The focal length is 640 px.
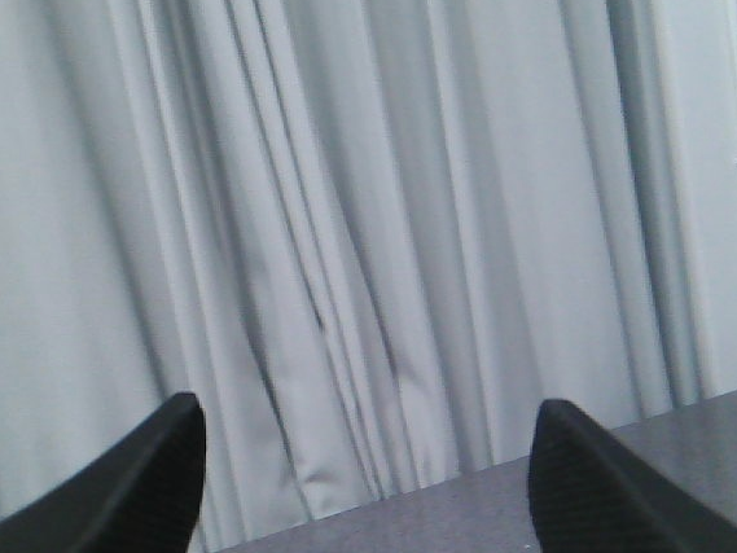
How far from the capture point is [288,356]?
76.3 centimetres

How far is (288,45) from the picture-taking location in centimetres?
72.1

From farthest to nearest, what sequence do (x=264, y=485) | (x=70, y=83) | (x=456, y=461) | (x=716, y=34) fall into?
(x=716, y=34)
(x=456, y=461)
(x=264, y=485)
(x=70, y=83)

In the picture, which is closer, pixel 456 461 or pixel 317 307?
pixel 317 307

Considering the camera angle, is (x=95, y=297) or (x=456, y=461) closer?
(x=95, y=297)

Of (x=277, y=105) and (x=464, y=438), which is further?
(x=464, y=438)

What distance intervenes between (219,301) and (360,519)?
0.305 metres

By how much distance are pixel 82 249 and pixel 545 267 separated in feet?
1.937

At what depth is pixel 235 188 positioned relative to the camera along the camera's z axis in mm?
744

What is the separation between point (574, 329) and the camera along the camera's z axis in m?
0.906

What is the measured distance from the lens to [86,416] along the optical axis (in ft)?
2.274

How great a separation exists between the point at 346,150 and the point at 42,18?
35.3 centimetres

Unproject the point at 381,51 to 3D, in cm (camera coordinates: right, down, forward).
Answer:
(1.6, -27.6, 77.7)

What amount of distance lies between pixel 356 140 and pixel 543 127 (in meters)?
0.269

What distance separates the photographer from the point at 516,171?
0.871 metres

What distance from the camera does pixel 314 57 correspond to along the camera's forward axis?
0.762 meters

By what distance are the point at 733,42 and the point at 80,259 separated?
95.7 cm

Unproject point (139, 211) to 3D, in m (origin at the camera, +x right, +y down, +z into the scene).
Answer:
(-0.253, -0.072, 0.707)

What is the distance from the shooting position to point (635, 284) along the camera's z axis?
3.050 ft

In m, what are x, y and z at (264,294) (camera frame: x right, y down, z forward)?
(-0.123, 0.021, 0.762)

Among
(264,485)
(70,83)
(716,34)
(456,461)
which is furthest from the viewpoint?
(716,34)

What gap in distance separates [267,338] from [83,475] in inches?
27.46

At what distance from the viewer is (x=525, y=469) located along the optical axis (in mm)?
832
